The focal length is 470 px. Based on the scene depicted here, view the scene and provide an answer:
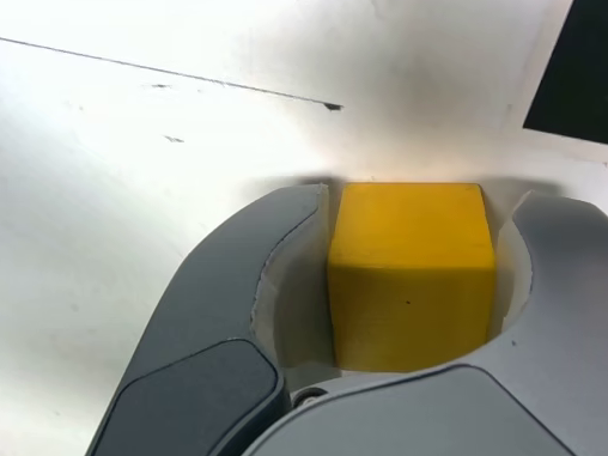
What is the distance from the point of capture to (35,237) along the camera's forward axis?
0.186 meters

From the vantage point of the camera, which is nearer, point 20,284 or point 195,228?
point 195,228

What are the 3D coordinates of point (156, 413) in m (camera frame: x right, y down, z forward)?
(-0.021, 0.027, 0.068)

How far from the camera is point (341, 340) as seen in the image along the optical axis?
126 millimetres

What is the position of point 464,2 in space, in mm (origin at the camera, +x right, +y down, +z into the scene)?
(39, -55, 112)

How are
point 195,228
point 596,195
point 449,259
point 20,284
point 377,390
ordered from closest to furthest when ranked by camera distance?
point 377,390 < point 449,259 < point 596,195 < point 195,228 < point 20,284

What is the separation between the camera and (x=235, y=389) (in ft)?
0.228

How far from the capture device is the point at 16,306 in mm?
213

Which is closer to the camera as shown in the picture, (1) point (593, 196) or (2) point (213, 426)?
(2) point (213, 426)

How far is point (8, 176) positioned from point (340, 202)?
122mm

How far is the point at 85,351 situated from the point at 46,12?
0.150 meters

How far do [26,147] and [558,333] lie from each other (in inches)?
6.63

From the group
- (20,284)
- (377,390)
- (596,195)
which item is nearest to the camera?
(377,390)

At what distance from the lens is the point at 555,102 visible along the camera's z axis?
0.120 meters

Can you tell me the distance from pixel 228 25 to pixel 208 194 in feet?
0.180

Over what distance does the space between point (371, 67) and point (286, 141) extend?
0.033 metres

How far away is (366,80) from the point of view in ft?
0.416

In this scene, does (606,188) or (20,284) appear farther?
(20,284)

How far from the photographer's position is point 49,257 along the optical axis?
0.191 meters

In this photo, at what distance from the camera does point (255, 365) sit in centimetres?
7.2

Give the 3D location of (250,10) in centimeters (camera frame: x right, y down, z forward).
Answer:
(-1.4, -5.7, 12.3)

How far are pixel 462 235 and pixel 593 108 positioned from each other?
0.049 metres

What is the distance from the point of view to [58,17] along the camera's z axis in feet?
0.441
